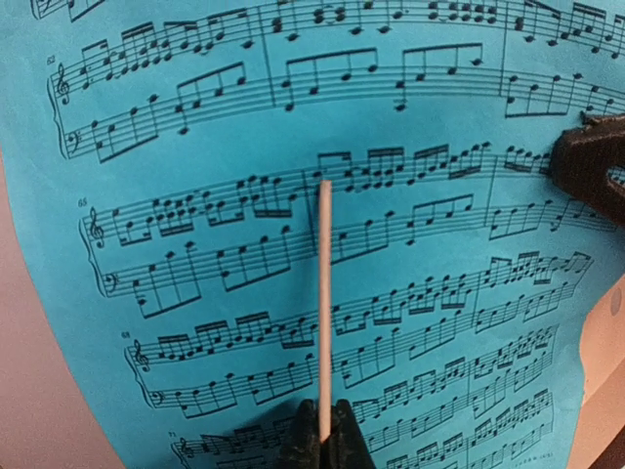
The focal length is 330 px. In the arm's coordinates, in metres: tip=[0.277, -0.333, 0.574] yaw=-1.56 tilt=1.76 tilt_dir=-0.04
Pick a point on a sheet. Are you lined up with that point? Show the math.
Sheet: pixel (480, 244)
Where the gripper would land if lowered straight down: (324, 415)
Offset right in the picture ≈ 0.060 m
Offset up in the picture ≈ 0.013 m
Picture right, in the arm's axes = (cos(yaw), sin(yaw)) = (cos(-1.56), sin(-1.56)) = (0.011, -1.000)
Picture up, in the arm's axes = (-sin(yaw), cos(yaw)) = (1.000, 0.011)
Move = offset right · picture right + offset up · picture up = 0.060 · (0.011, -1.000) + 0.013 · (1.000, 0.011) = (0.014, -0.060) m
Target = tip + move = (0.277, -0.333) + (0.014, -0.060) = (0.291, -0.393) m
Distance to move = √(0.014² + (-0.060)²) = 0.062 m
Lined up (within 0.02 m)? 0.062 ≥ 0.02, so no
